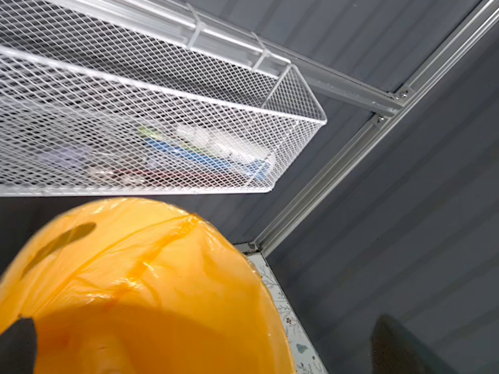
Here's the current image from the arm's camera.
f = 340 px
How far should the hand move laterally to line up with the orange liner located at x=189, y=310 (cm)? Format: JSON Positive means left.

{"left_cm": 1.3}

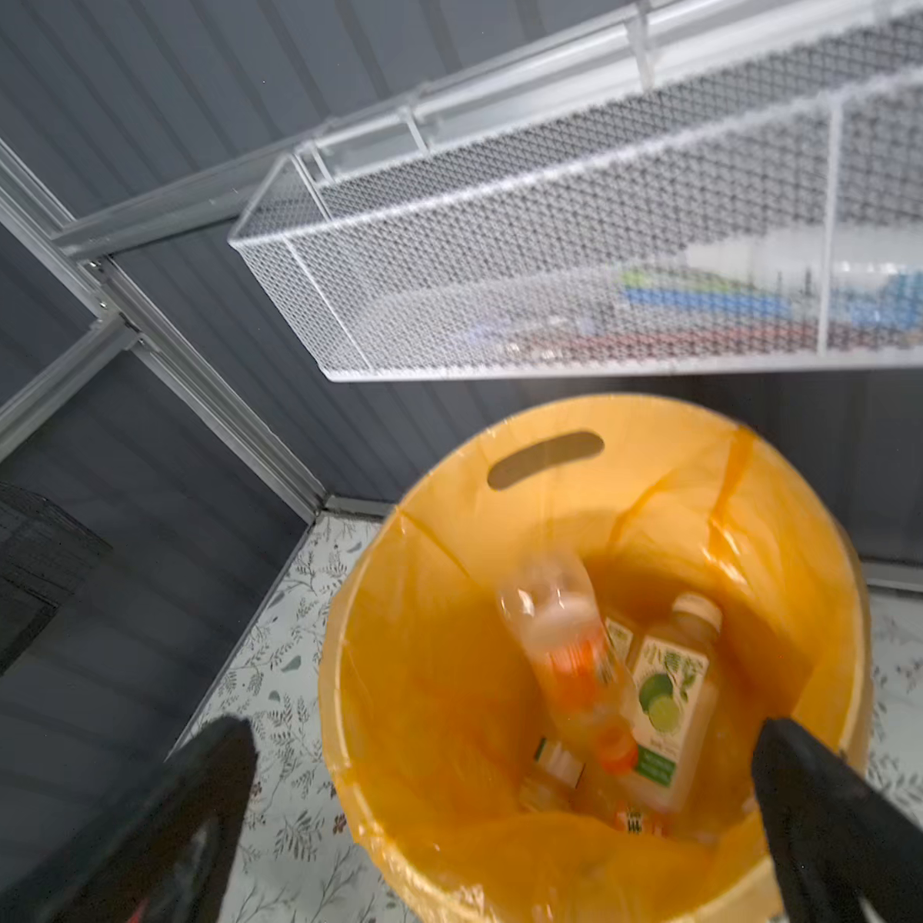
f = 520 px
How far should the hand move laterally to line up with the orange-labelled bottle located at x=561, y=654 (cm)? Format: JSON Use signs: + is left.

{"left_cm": -3.7}

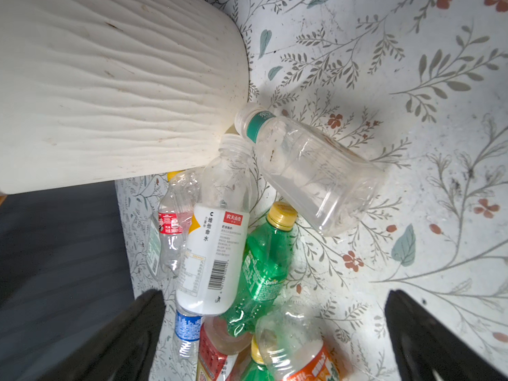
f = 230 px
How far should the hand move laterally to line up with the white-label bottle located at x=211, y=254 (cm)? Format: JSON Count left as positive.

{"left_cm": 6.4}

